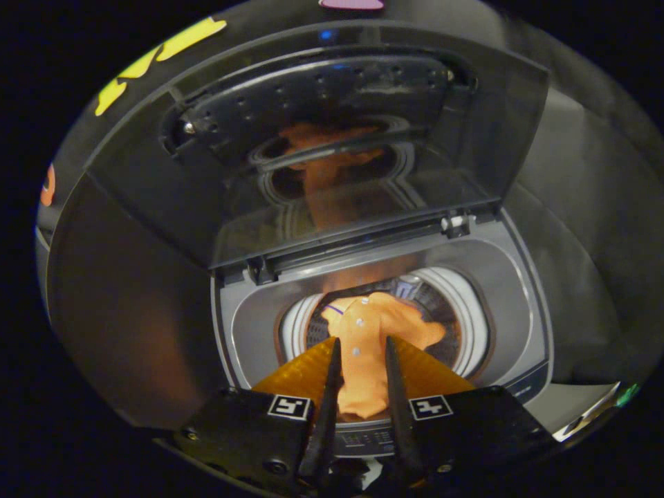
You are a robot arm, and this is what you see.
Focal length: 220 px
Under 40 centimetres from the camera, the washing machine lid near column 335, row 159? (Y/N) Y
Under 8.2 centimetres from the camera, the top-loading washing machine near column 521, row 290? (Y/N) N
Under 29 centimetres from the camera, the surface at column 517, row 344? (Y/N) Y
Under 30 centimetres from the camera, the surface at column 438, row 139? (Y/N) Y
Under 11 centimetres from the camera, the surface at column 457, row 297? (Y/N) N
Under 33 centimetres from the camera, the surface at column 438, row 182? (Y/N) Y
